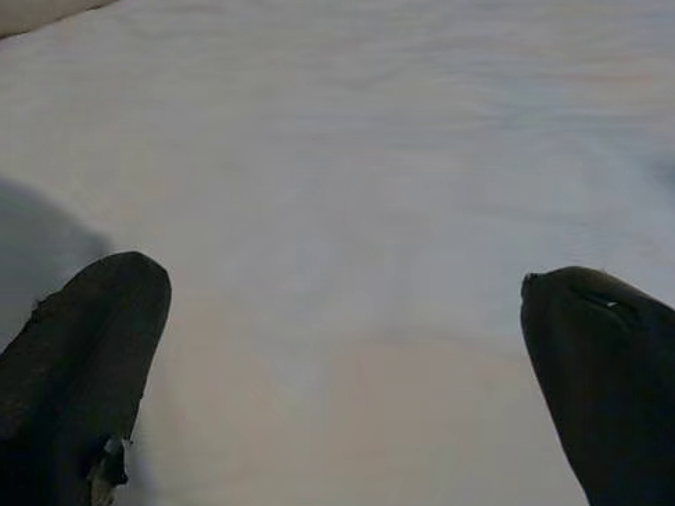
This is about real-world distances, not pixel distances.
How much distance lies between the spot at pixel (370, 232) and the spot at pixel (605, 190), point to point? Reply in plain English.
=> That's roughly 0.156 m.
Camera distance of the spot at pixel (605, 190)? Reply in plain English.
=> I'd estimate 0.385 m.
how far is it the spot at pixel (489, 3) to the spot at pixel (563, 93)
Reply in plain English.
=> Best guess: 0.208 m.
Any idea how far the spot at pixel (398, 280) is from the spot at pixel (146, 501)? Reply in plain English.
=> roughly 0.183 m
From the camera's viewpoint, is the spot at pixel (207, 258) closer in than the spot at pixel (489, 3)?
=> yes
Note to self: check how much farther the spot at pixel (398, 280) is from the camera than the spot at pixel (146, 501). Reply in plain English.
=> The spot at pixel (398, 280) sits 0.077 m further back.
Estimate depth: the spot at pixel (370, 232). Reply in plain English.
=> 0.389 m, roughly.
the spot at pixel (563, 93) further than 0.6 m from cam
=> no
